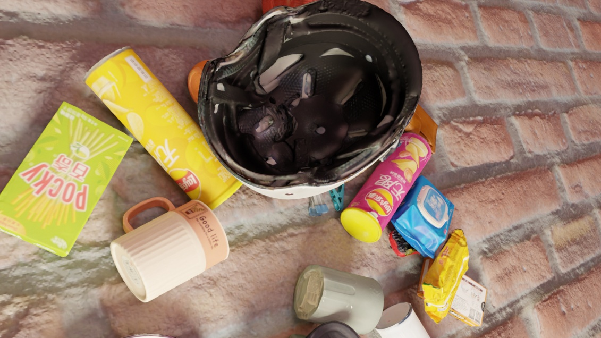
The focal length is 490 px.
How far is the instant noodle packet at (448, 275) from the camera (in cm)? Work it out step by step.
Edge pixels: (462, 231), (426, 313)
Real size parallel to the image plane ≈ 14.8 cm
Size in the image = √((462 − 426)² + (313 − 231)²) = 90 px
Depth = focal length × real size ÷ size in the image = 490 × 14.8 ÷ 90 = 80.6 cm
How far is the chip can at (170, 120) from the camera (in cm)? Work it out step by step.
Edge pixels: (102, 58), (227, 198)
Real size parallel to the image plane ≈ 23.3 cm
Size in the image = √((227 − 102)² + (198 − 58)²) = 188 px
Depth = focal length × real size ÷ size in the image = 490 × 23.3 ÷ 188 = 60.7 cm
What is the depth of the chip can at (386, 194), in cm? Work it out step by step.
Edge pixels: (418, 134), (353, 237)
Real size parallel to the image plane ≈ 20.4 cm
Size in the image = √((418 − 353)² + (237 − 134)²) = 122 px
Depth = focal length × real size ÷ size in the image = 490 × 20.4 ÷ 122 = 81.9 cm
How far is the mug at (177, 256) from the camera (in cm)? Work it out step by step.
Edge pixels: (115, 266), (214, 213)
Real size parallel to the image plane ≈ 13.2 cm
Size in the image = √((214 − 115)² + (266 − 213)²) = 112 px
Depth = focal length × real size ÷ size in the image = 490 × 13.2 ÷ 112 = 57.8 cm
